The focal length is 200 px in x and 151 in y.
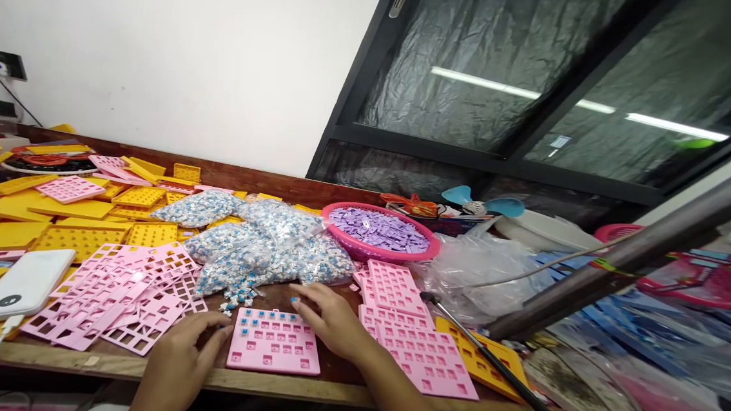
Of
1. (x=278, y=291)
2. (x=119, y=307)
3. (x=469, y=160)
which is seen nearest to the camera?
(x=119, y=307)

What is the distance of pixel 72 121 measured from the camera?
0.368 meters

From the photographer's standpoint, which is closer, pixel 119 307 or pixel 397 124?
pixel 119 307

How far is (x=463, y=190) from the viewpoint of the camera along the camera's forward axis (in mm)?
1093

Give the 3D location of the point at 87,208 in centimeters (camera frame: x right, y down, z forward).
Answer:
(-68.2, 1.7, 29.9)

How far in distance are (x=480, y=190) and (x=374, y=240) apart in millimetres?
787

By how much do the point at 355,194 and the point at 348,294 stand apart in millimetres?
537

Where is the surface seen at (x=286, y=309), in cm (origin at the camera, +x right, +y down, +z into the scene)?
(-15.2, 27.8, 39.5)

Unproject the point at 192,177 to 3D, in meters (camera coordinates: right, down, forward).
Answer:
(-0.671, -0.149, 0.639)

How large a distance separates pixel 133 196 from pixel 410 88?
1.096 metres

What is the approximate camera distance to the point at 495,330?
23.15 inches

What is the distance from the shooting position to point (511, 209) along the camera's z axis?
99.9 centimetres

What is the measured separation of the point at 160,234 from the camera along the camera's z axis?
1.200 ft

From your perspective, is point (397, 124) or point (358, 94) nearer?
point (358, 94)

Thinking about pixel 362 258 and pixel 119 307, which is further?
pixel 362 258

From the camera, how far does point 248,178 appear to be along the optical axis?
0.717 metres

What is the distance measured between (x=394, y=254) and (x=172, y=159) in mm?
893

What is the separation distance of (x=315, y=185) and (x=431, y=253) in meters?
0.469

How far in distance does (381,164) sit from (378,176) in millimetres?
74

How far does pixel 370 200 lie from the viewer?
0.988 m

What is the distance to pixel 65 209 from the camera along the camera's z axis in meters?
0.260

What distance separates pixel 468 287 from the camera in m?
0.576

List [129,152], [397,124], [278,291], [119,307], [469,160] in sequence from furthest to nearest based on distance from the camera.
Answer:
[469,160], [397,124], [129,152], [278,291], [119,307]
